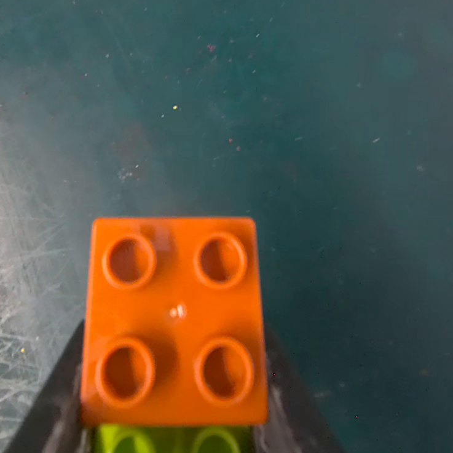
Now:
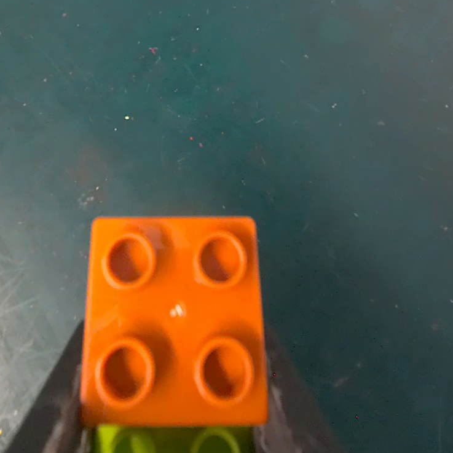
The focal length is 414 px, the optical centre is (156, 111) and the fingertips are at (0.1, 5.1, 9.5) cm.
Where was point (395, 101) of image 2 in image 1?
[440, 149]
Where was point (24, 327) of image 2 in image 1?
[55, 271]
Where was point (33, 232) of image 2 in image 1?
[75, 191]
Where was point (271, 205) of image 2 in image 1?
[293, 220]
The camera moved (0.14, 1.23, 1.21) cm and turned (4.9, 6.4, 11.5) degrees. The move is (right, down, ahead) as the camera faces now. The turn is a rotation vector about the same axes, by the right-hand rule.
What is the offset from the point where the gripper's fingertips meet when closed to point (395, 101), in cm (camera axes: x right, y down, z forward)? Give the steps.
Same point in image 1: (440, 149)
Lens distortion: small, but non-square pixels can throw off triangulation
Estimated depth ~ 17.6 cm
Right of the camera = (x - centre x) * depth / focal length = (395 - 156) * 17.6 / 414 = 10.2 cm
Down from the camera = (y - centre y) * depth / focal length = (101 - 111) * 17.6 / 414 = -0.4 cm
From the fingertips = (right, down, depth) - fingertips = (10.2, -0.4, 17.6) - (0.1, 5.1, 9.5) = (10.1, -5.5, 8.1) cm
Between the fingers? no
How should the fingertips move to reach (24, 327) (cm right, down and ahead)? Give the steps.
Same point in image 1: (55, 271)
Lens distortion: small, but non-square pixels can throw off triangulation
Estimated depth ~ 14.6 cm
Right of the camera ~ -4.7 cm
Down from the camera ~ 7.1 cm
From the fingertips = (right, down, depth) - fingertips = (-4.7, 7.1, 14.6) - (0.1, 5.1, 9.5) = (-4.8, 2.0, 5.1) cm
Between the fingers? no
